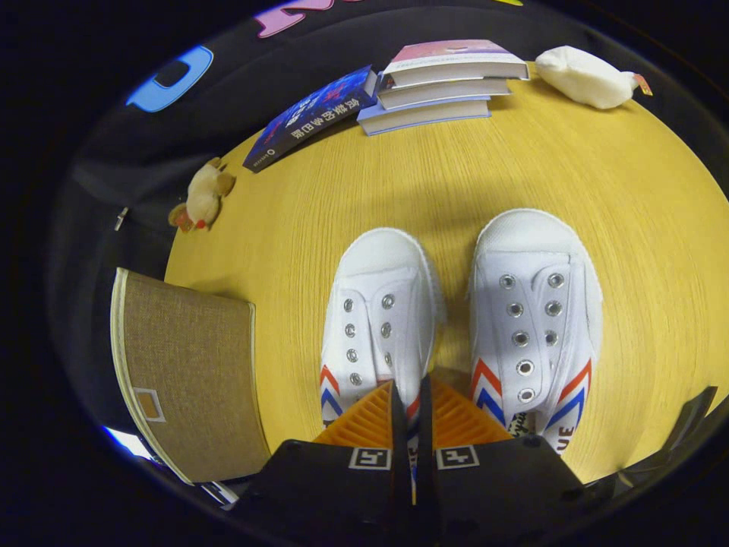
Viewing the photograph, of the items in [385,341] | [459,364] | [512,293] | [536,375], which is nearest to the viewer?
[536,375]

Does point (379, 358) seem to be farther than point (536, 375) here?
Yes

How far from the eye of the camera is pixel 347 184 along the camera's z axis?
26.9cm

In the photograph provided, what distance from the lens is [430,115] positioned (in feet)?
0.771

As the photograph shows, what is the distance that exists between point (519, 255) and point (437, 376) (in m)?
0.114

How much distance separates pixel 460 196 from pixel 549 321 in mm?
146

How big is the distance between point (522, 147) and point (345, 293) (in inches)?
9.22

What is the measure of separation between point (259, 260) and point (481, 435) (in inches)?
12.33

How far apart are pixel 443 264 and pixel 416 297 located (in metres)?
0.064

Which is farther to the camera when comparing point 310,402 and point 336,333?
point 310,402

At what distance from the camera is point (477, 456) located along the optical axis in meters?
0.053

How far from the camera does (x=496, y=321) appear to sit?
0.119 m

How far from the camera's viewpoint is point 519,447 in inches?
2.01

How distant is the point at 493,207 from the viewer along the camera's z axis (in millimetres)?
181

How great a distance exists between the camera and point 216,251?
387mm

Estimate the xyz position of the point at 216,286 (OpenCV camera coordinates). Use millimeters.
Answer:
(-243, 20, 353)

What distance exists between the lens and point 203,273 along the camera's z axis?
0.397 meters

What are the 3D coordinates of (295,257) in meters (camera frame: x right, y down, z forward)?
(-0.078, -0.021, 0.272)

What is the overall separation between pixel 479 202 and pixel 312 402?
0.863ft

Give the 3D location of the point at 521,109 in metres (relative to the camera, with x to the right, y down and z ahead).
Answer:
(0.178, -0.244, 0.198)

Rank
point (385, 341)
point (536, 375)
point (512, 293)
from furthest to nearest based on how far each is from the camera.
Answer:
point (385, 341) > point (512, 293) > point (536, 375)

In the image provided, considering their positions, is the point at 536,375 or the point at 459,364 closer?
the point at 536,375

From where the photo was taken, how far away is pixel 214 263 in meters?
0.379
